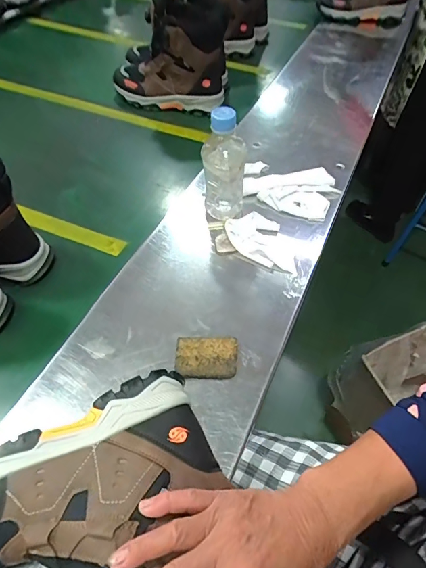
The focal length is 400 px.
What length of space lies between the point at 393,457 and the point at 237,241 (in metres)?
0.347

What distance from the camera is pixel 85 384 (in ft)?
1.455

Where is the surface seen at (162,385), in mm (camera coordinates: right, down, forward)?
(-46, 93, 365)

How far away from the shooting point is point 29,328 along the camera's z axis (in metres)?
0.526

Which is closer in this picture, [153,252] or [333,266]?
[153,252]

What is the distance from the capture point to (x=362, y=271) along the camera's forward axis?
152.9 centimetres

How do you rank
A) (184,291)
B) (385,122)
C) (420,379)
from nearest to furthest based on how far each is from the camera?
(184,291) → (420,379) → (385,122)

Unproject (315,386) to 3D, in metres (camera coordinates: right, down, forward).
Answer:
(0.314, 0.314, 1.218)

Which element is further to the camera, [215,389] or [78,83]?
[78,83]

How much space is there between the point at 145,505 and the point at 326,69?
48.82 inches

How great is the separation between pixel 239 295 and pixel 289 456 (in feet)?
0.669

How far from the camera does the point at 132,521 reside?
0.293m

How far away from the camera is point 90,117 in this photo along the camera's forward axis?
0.880 metres

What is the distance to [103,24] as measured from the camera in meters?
1.489

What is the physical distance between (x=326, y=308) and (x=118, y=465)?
1.281 metres

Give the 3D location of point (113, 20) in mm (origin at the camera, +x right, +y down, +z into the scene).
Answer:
(-364, -960, 1451)

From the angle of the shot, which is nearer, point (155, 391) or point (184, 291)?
point (155, 391)

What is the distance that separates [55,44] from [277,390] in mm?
1327

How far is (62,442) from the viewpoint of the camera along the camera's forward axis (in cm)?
31.8

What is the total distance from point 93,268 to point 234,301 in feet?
0.723

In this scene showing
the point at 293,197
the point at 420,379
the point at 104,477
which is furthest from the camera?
the point at 420,379

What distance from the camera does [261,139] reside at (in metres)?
0.757

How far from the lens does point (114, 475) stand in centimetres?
31.2
